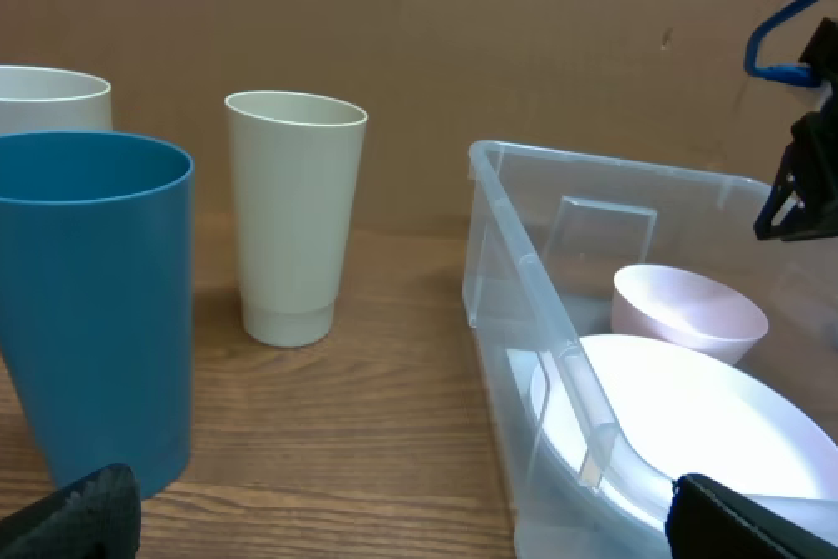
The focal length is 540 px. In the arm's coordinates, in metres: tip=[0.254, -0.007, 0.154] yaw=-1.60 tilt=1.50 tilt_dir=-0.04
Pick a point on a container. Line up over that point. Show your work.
Container: pixel (582, 215)
Spot straight below the gripper: below the picture
Gap right in the picture ~ 0.171 m
Gap up in the picture ~ 0.399 m
Picture right, in the arm's axes = (cos(yaw), sin(yaw)) = (cos(-1.60), sin(-1.60)) = (-0.029, -1.000)
Picture up, in the arm's axes = (-sin(yaw), cos(yaw)) = (1.000, -0.029)
Move = gap right * picture right + gap up * picture up = 0.171 * (-0.029, -1.000) + 0.399 * (1.000, -0.029) = (0.394, -0.183) m
Target = tip + move = (0.254, -0.007) + (0.394, -0.183) = (0.648, -0.190) m
Distance to move = sqrt(0.394**2 + (-0.183)**2) = 0.434 m
Lined up already (within 0.02 m)? 0.434 >= 0.02, so no
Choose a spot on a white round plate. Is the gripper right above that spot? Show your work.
White round plate: pixel (709, 423)
Spot straight below the gripper: below the picture
Gap right in the picture ~ 0.220 m
Gap up in the picture ~ 0.198 m
Picture right, in the arm's axes = (cos(yaw), sin(yaw)) = (cos(-1.60), sin(-1.60)) = (-0.029, -1.000)
Picture up, in the arm's axes = (-sin(yaw), cos(yaw)) = (1.000, -0.029)
Move = gap right * picture right + gap up * picture up = 0.220 * (-0.029, -1.000) + 0.198 * (1.000, -0.029) = (0.192, -0.226) m
Target = tip + move = (0.254, -0.007) + (0.192, -0.226) = (0.446, -0.233) m
Distance to move = sqrt(0.192**2 + (-0.226)**2) = 0.297 m
Lined up (within 0.02 m)? 0.297 >= 0.02, so no
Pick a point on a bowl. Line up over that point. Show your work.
Bowl: pixel (675, 306)
Spot straight below the gripper: below the picture
Gap right in the picture ~ 0.244 m
Gap up in the picture ~ 0.321 m
Picture right, in the arm's axes = (cos(yaw), sin(yaw)) = (cos(-1.60), sin(-1.60)) = (-0.029, -1.000)
Picture up, in the arm's axes = (-sin(yaw), cos(yaw)) = (1.000, -0.029)
Move = gap right * picture right + gap up * picture up = 0.244 * (-0.029, -1.000) + 0.321 * (1.000, -0.029) = (0.314, -0.253) m
Target = tip + move = (0.254, -0.007) + (0.314, -0.253) = (0.568, -0.260) m
Distance to move = sqrt(0.314**2 + (-0.253)**2) = 0.403 m
Lined up already (within 0.02 m)? 0.403 >= 0.02, so no
